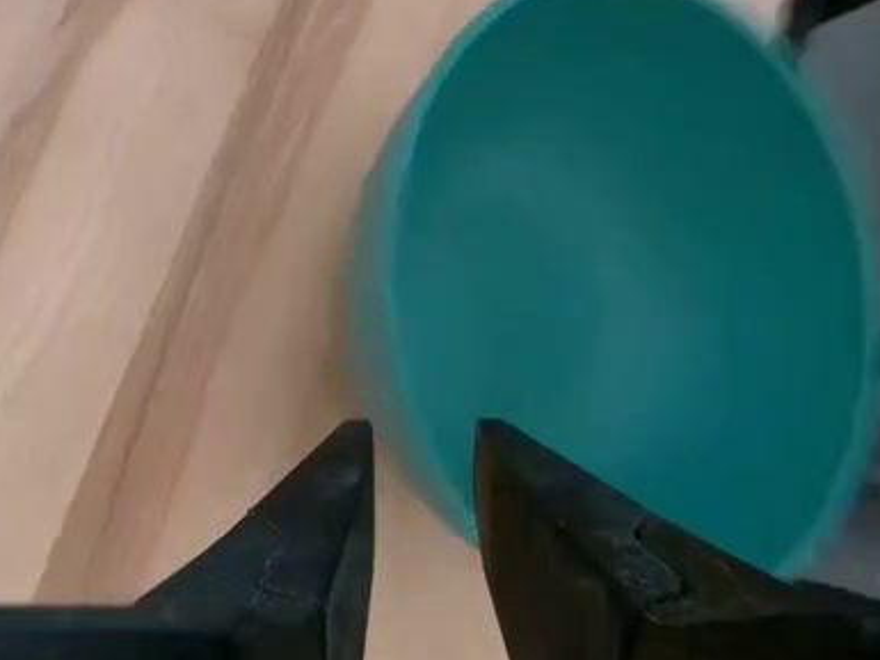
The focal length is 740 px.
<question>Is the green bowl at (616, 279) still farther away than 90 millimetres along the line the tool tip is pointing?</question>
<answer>Yes</answer>
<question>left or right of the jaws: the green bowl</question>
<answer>Right</answer>
